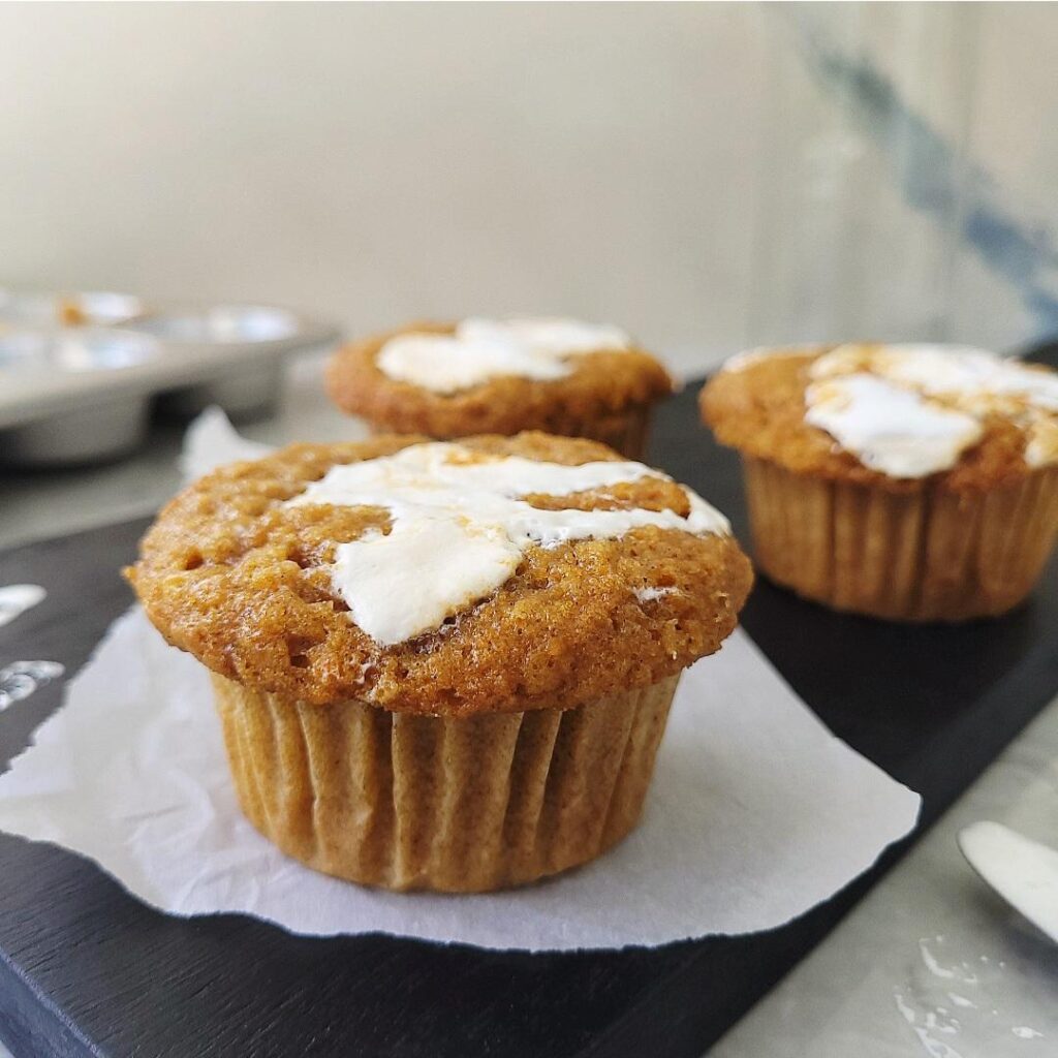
**Question:** Please estimate how far the melted white marshmallow swirl at pixel (465,528) lies from the pleated paper muffin liner at pixel (441,786).
Options: 1.7 centimetres | 3.4 centimetres | 14.7 centimetres | 7.1 centimetres
**Answer:** 3.4 centimetres

**Question:** What's the camera depth reading for the golden brown muffin crust at pixel (486,650)?
Options: 13.4 centimetres | 33.4 centimetres | 21.2 centimetres | 8.5 centimetres
**Answer:** 21.2 centimetres

**Question:** Is it the spot at pixel (974,702) or the pleated paper muffin liner at pixel (441,786) that's closer to the camera?
Options: the pleated paper muffin liner at pixel (441,786) | the spot at pixel (974,702)
**Answer:** the pleated paper muffin liner at pixel (441,786)

**Question:** what depth is the muffin at pixel (443,645) at
Options: 103.5 centimetres | 21.3 centimetres | 36.1 centimetres | 61.1 centimetres
**Answer:** 21.3 centimetres

